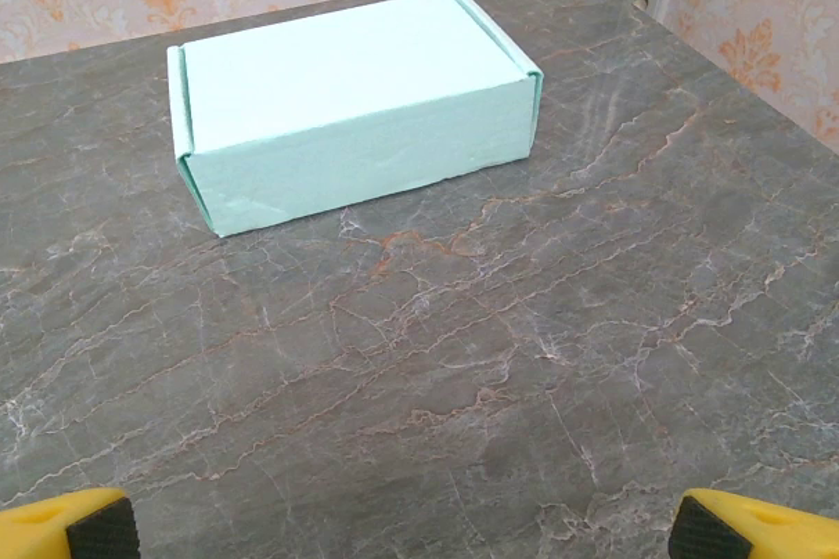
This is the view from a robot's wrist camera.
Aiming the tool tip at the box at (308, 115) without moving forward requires 3.8 centimetres left and 4.8 centimetres up.
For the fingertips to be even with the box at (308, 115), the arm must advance 16.4 centimetres.
